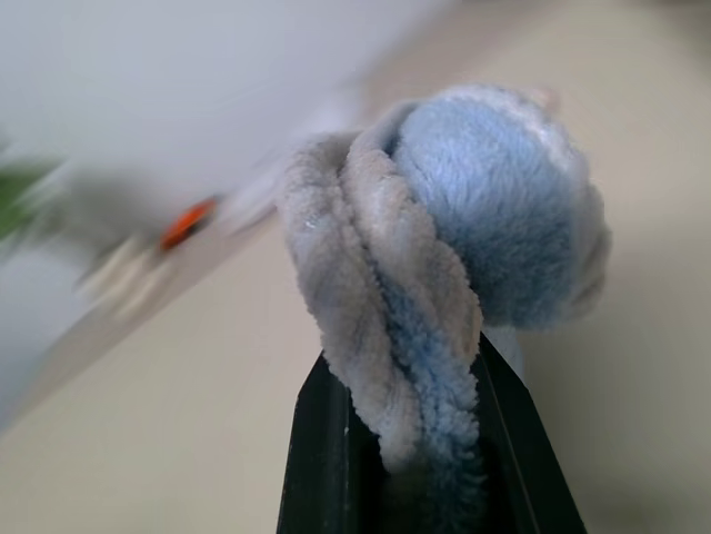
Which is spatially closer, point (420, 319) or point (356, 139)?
point (420, 319)

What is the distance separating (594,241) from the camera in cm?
8.1

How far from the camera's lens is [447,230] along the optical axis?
0.255ft

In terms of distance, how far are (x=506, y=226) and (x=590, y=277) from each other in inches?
0.83

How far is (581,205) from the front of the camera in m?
0.077

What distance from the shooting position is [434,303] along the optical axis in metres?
0.063

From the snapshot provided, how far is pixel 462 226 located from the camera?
77mm

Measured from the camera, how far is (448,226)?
3.04 inches

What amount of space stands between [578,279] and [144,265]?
0.613 m

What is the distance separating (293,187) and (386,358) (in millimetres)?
31

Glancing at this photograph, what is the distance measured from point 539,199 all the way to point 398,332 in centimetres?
3.7

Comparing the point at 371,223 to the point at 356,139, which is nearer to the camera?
the point at 371,223

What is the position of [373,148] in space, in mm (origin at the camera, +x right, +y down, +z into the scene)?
(5, -22, 84)

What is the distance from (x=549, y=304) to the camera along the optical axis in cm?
8.3

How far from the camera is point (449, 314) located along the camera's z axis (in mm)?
64

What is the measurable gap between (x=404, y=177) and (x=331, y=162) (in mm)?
14

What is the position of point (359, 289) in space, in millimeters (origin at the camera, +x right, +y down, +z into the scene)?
(1, 3, 60)

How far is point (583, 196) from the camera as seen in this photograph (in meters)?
0.077

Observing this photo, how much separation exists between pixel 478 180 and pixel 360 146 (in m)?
0.024

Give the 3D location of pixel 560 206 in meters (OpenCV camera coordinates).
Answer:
(0.037, -0.011, 0.076)

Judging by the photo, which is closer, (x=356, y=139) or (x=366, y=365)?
(x=366, y=365)
